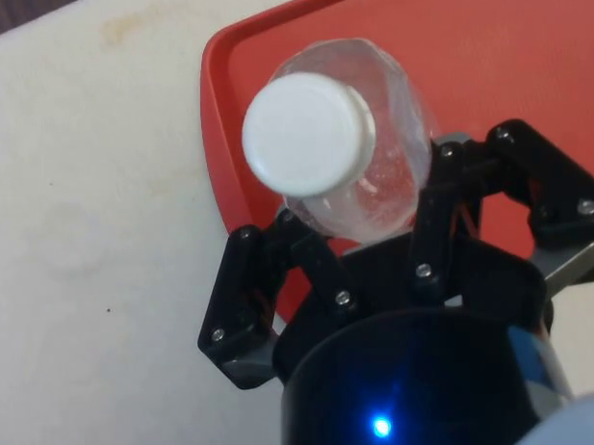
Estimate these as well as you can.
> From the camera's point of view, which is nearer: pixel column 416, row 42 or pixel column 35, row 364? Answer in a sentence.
That's pixel column 416, row 42.
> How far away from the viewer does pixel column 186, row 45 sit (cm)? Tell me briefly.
Roughly 45.5 cm.
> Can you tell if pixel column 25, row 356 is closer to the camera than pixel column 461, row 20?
No.
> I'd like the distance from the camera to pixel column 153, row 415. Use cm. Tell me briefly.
About 51.6 cm from the camera.
